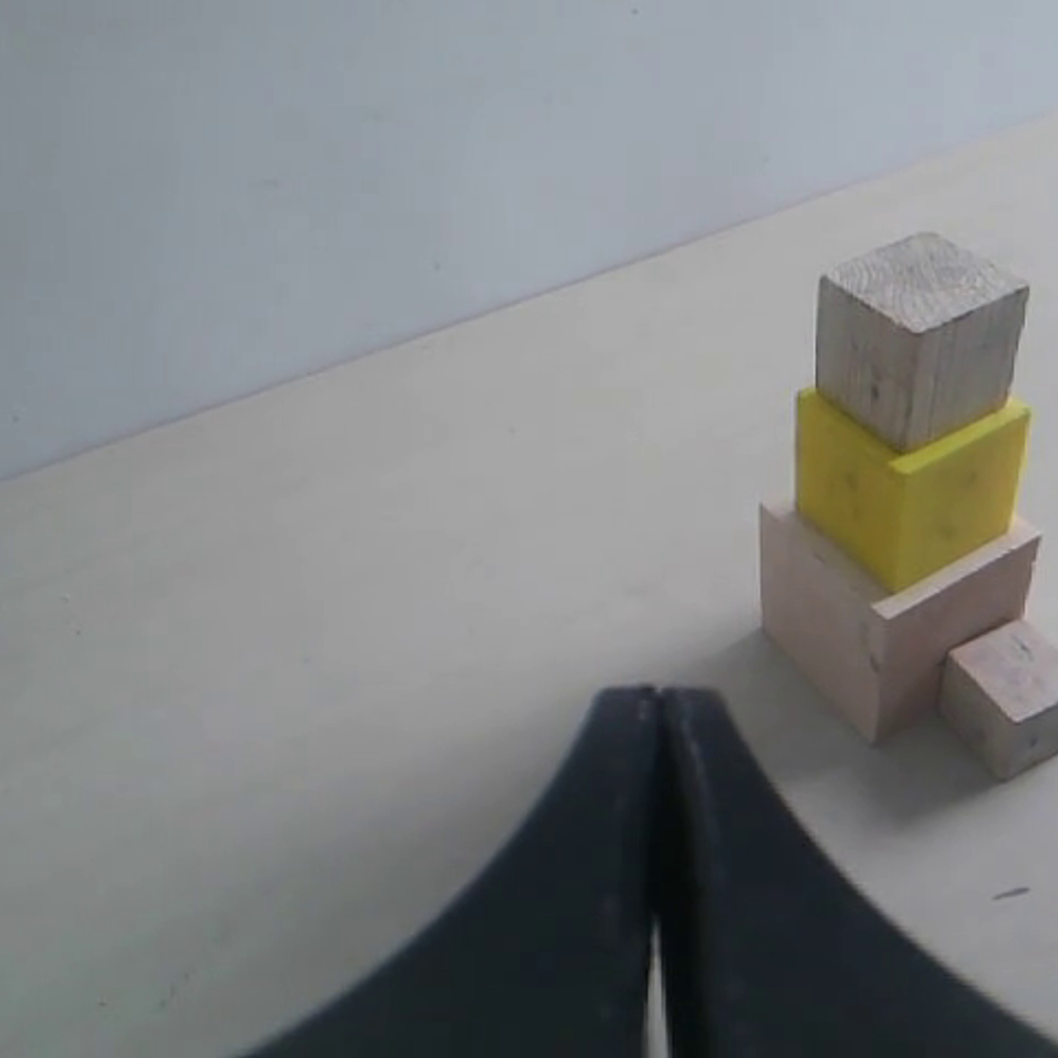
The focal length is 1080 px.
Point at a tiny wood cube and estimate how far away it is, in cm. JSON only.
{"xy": [1017, 699], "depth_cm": 38.7}
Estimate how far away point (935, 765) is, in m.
0.41
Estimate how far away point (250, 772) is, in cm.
42.5
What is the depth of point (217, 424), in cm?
59.2
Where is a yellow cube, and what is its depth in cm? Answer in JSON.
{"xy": [913, 512], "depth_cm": 35.2}
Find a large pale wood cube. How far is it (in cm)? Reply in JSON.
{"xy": [918, 318], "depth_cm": 31.8}
